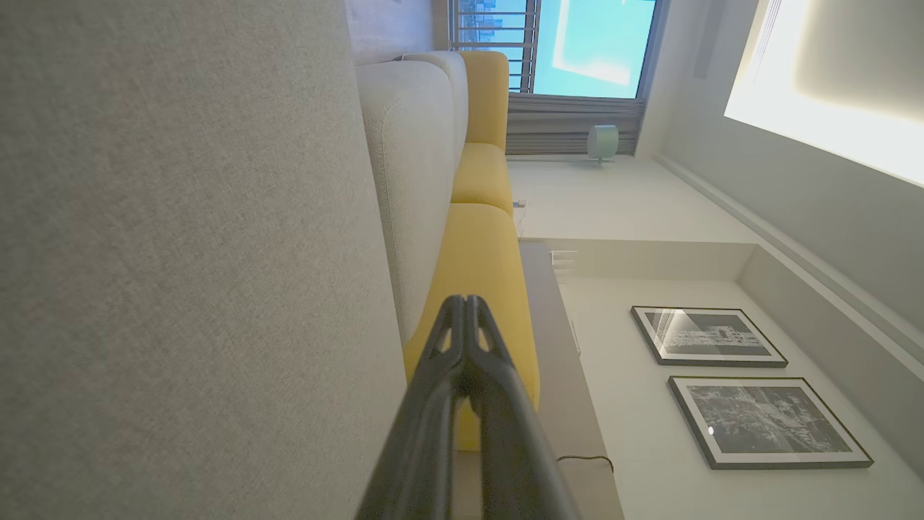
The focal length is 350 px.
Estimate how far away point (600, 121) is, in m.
3.481
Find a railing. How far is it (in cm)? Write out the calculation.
Position in the image: (479, 33)
Edge pixels: (450, 46), (536, 46)
Size in pixels = 536 − 450 = 86 px
Actual size ≈ 82.5 cm
Distance = focal length × actual size ÷ size in pixels = 350 × 82.5 ÷ 86 = 335.8 cm
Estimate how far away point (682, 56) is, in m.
3.120
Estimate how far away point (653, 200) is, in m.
2.629
